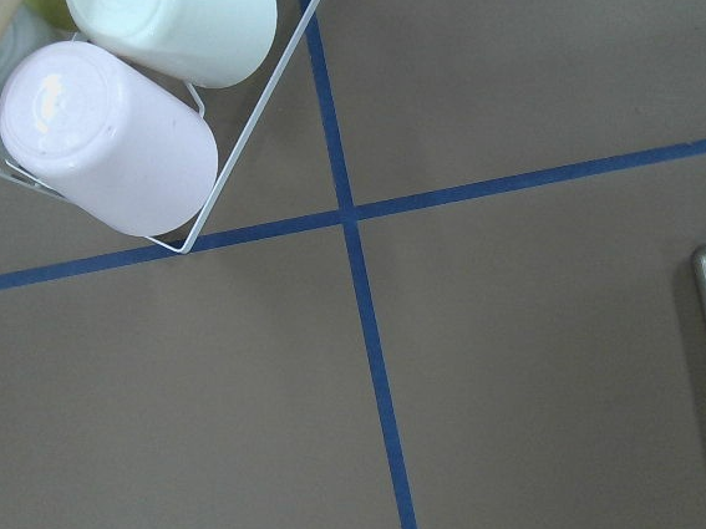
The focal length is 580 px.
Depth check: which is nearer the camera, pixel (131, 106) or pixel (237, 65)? Pixel (131, 106)
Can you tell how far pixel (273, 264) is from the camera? 38.4 cm
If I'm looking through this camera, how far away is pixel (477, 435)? 38.0 cm
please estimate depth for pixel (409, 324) 38.3 cm
